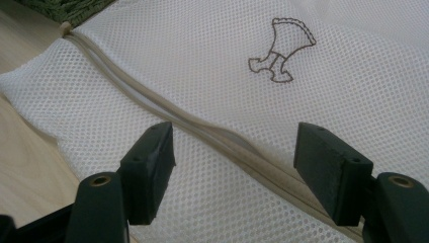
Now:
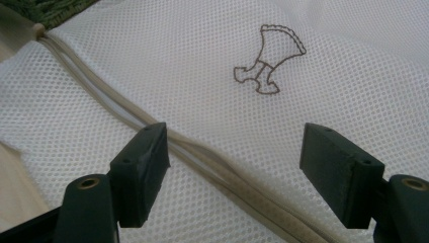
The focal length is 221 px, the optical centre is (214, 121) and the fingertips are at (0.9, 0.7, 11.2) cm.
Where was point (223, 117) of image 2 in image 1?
[241, 104]
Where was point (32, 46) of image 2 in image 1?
[61, 43]
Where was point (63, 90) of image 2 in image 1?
[90, 83]
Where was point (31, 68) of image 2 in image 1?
[62, 63]
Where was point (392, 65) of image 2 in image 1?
[399, 52]
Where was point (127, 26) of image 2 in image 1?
[146, 23]
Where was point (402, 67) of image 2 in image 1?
[409, 53]
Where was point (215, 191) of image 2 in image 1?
[239, 170]
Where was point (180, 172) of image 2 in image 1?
[206, 153]
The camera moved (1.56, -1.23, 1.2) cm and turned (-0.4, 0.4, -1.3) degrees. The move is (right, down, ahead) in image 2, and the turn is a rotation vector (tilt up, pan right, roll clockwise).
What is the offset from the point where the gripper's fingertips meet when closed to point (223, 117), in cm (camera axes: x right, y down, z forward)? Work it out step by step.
In image 1: (241, 104)
Lens distortion: small
With the camera's turn undone = (241, 104) rotated by (0.4, -0.4, 1.3) degrees = (240, 103)
Disparity in x = 240 - 223 = 17 px
Pixels from centre = 240 - 214 = 26 px
Depth = (focal length · move right - pixels from centre · move ahead) / disparity = (221 · 1.56 - 26 · 1.2) / 17 = (344.76 - 31.2) / 17 = 313.56 / 17 = 18.4 cm
Right of the camera = (x - centre x) · depth / focal length = (223 - 214) · 18.4 / 221 = 0.7 cm
Down from the camera = (y - centre y) · depth / focal length = (117 - 121) · 18.4 / 221 = -0.3 cm
From the fingertips = (right, down, depth) - fingertips = (0.7, -0.3, 18.4) - (0.9, 0.7, 11.2) = (-0.2, -1.0, 7.2) cm
Between the fingers? no
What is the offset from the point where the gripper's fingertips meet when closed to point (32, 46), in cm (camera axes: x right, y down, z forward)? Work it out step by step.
In image 1: (61, 43)
Lens distortion: small
With the camera's turn undone = (61, 43) rotated by (0.4, -0.4, 1.3) degrees = (60, 37)
Disparity in x = 60 - 32 = 28 px
Pixels from centre = 60 - 214 = -154 px
Depth = (focal length · move right - pixels from centre · move ahead) / disparity = (221 · 1.56 - (-154) · 1.2) / 28 = (344.76 - (-184.8)) / 28 = 529.56 / 28 = 18.9 cm
Right of the camera ≈ -15.7 cm
Down from the camera ≈ -6.5 cm
From the fingertips = (right, down, depth) - fingertips = (-15.7, -6.5, 18.9) - (0.9, 0.7, 11.2) = (-16.6, -7.2, 7.7) cm
Between the fingers? no
